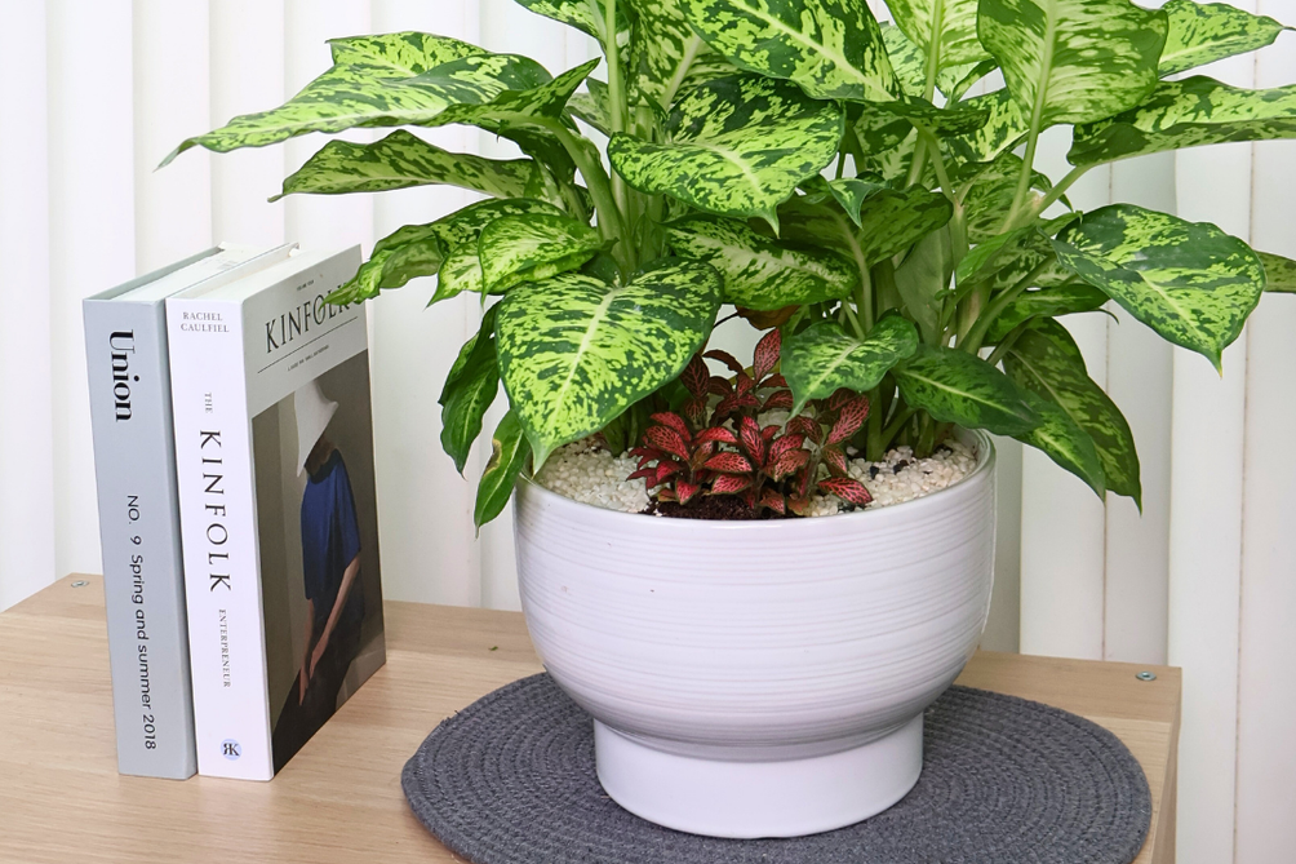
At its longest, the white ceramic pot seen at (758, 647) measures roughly 202 mm.
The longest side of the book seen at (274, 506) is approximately 263 mm.
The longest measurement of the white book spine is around 242 mm.
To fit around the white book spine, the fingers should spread 36 mm.
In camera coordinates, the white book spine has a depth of 1179 mm.
